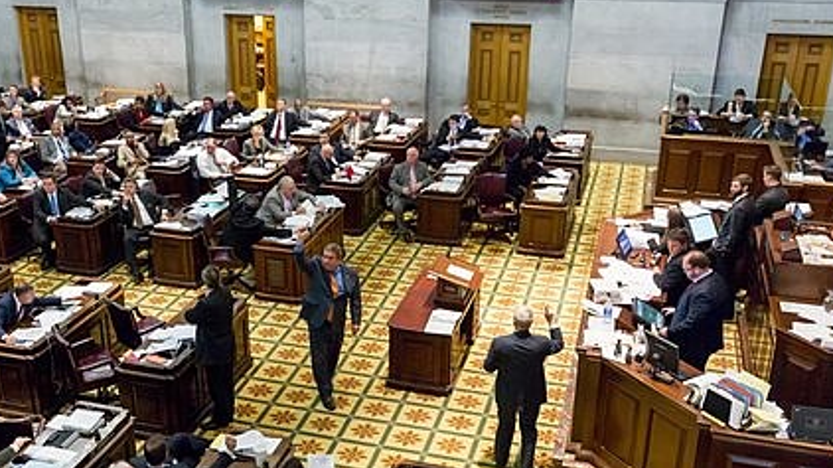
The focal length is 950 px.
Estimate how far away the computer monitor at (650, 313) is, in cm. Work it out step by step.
Edge pixels: (632, 303), (664, 325)
True size ≈ 32.4 cm
Size in the image = √((664 − 632)² + (325 − 303)²) = 39 px
Distance = focal length × true size ÷ size in the image = 950 × 32.4 ÷ 39 = 789.2 cm
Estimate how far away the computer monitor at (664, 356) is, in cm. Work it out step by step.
Edge pixels: (646, 331), (678, 378)
True size ≈ 42.7 cm
Size in the image = √((678 − 646)² + (378 − 331)²) = 57 px
Distance = focal length × true size ÷ size in the image = 950 × 42.7 ÷ 57 = 711.7 cm
